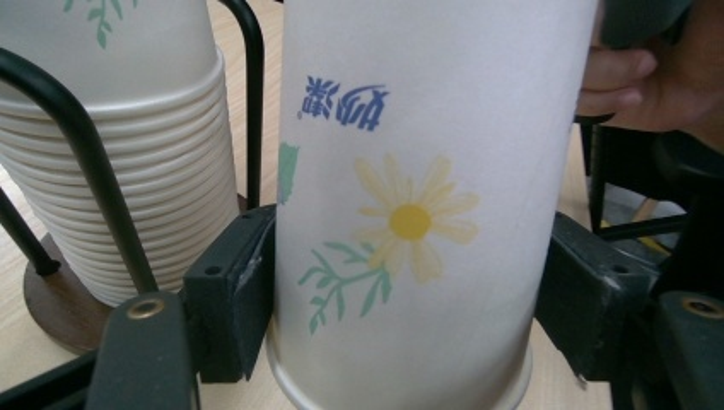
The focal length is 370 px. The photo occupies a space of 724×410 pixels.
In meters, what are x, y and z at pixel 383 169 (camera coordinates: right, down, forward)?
(0.003, -0.005, 0.052)

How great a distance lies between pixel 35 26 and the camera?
82 mm

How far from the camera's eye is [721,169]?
274 millimetres

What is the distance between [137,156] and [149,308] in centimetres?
6.6

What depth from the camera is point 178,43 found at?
4.00 inches

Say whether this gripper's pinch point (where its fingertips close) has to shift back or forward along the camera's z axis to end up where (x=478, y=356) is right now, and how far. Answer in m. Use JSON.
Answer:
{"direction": "back", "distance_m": 0.052}

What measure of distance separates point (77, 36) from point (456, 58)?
90 mm

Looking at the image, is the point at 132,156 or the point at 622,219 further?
the point at 622,219

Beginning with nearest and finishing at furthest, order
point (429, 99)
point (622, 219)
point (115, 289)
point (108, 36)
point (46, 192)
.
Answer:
1. point (429, 99)
2. point (108, 36)
3. point (46, 192)
4. point (115, 289)
5. point (622, 219)

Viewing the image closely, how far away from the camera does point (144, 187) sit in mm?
116

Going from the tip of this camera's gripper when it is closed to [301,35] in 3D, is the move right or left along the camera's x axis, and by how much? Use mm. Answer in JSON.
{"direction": "left", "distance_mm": 19}

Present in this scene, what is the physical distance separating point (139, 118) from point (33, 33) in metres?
0.027

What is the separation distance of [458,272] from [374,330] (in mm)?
16

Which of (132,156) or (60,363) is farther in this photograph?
(60,363)

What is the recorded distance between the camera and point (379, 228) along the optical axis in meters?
0.054

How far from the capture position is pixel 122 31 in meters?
0.090

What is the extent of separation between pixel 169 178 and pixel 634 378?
129mm

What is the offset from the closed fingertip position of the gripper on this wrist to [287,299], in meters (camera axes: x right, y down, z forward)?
(-0.023, 0.010, -0.046)

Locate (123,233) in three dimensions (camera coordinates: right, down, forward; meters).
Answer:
(-0.071, 0.008, 0.109)

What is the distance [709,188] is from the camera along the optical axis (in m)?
0.276

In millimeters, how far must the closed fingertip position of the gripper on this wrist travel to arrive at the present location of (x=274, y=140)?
199

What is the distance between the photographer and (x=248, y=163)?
16.6cm

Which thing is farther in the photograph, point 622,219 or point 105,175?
point 622,219

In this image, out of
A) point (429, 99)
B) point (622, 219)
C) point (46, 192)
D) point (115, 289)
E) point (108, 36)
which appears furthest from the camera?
point (622, 219)

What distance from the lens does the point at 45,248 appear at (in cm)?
17.6

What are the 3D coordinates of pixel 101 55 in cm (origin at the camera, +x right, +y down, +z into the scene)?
(-6.4, -3.7, 9.0)

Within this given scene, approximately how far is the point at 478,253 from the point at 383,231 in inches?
0.58
